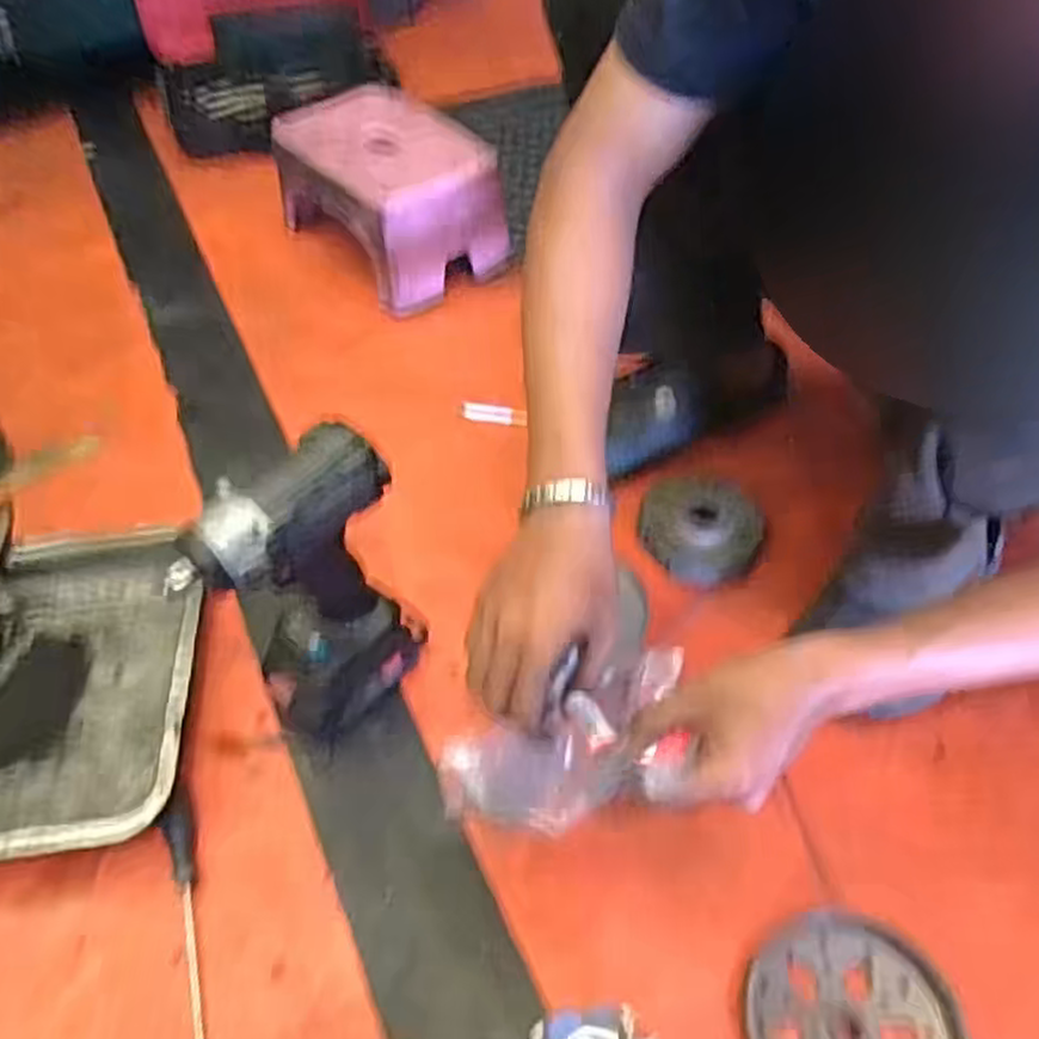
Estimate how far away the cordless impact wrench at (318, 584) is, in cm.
62.1
